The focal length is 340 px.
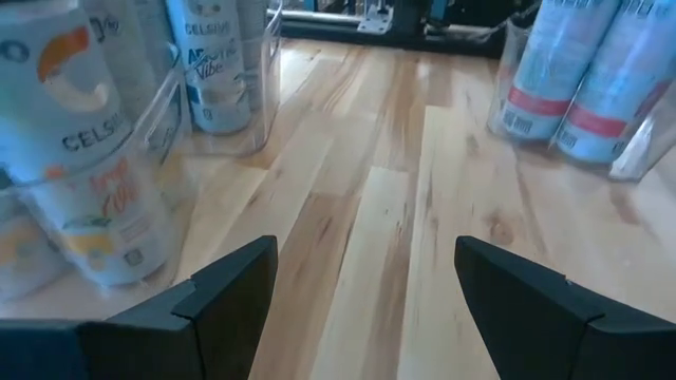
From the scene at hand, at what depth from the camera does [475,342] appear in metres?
0.190

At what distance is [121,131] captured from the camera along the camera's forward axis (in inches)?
6.51

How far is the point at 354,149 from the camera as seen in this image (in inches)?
13.21

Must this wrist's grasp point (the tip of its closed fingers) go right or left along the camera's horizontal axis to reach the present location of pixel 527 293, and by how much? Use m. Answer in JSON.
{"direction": "right", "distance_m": 0.030}

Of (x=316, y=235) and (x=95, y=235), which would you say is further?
(x=316, y=235)

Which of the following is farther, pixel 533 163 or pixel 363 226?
pixel 533 163

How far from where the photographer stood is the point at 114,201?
0.174 meters

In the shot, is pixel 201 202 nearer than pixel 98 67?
No

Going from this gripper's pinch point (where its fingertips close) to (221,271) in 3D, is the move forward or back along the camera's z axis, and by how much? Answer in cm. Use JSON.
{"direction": "back", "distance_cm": 3.2}

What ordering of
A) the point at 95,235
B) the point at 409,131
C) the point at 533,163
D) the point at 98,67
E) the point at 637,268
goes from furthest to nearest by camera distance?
the point at 409,131 → the point at 533,163 → the point at 637,268 → the point at 95,235 → the point at 98,67

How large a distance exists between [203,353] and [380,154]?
0.934ft

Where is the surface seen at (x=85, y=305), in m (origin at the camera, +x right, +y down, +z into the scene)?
(-0.151, 0.067, 0.200)

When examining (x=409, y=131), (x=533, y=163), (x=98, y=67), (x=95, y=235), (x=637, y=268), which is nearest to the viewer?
(x=98, y=67)

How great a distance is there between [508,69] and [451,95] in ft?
0.332

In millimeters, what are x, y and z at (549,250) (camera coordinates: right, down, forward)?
(150, 41, 243)

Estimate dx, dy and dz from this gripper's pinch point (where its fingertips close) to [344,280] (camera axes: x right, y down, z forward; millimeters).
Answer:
(-7, 37, 111)

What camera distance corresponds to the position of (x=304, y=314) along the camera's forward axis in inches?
7.92

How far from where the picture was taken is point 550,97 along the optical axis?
1.012ft

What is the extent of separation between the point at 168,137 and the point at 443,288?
0.699 ft

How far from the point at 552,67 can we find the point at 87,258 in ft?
1.217

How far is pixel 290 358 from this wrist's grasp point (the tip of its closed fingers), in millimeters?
106

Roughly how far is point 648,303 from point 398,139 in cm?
22.9

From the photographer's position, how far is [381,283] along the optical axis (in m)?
0.219

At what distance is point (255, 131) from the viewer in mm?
348

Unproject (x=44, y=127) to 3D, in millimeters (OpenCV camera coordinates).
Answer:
(-121, -27, 138)

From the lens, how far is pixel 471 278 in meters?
0.096

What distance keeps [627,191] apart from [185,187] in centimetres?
38.0
